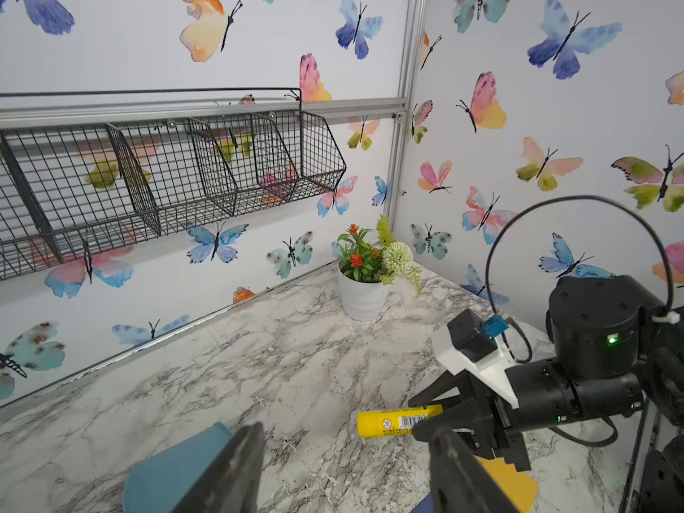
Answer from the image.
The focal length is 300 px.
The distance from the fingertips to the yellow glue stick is 0.239 m.
